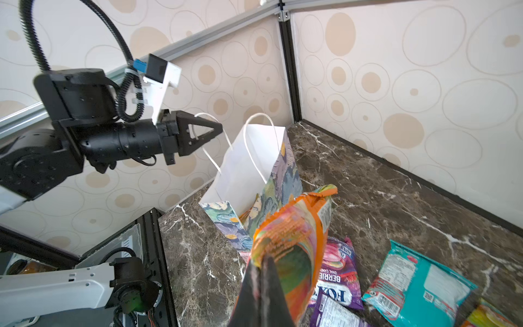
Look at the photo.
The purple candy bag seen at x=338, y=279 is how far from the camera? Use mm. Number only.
389
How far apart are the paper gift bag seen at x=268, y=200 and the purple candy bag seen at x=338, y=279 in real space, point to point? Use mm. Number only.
244
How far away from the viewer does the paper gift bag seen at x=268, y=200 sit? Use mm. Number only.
309
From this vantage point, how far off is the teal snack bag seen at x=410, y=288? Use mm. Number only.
341
